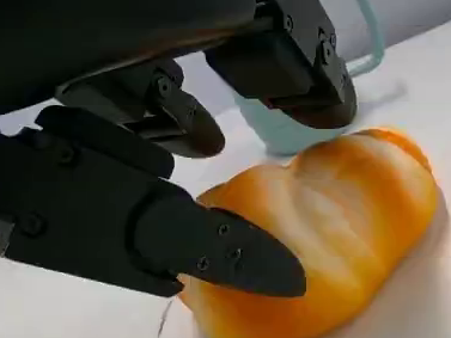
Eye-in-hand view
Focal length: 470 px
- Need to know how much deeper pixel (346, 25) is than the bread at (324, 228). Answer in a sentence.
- Pixel (346, 25) sits 12.8 inches further back.
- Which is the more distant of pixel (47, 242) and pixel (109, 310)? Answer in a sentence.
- Pixel (109, 310) is the farther one.
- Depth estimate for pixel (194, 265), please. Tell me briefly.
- Around 4.1 inches.
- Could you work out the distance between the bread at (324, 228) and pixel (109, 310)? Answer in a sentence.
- They're about 5.8 inches apart.
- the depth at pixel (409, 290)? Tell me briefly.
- About 5.7 inches.
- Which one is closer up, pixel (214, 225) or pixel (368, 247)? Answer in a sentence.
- The closer one is pixel (214, 225).
